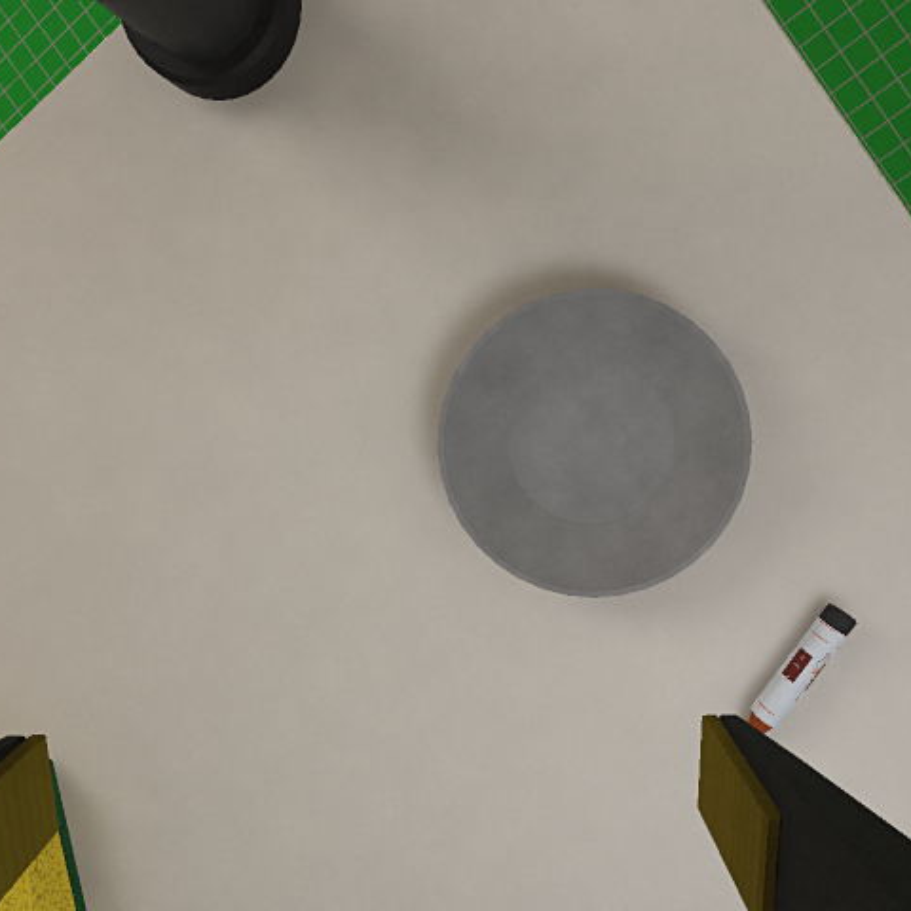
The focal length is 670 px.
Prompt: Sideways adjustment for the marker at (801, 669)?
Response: Just about 7.0 inches right.

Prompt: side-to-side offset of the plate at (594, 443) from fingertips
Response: Approximately 3.1 inches right.

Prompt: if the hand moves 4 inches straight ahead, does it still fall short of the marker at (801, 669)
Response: yes

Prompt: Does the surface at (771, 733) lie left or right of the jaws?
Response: Pretty sure it's right.

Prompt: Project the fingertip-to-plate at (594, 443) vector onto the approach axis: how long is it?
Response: It's 9.6 inches.

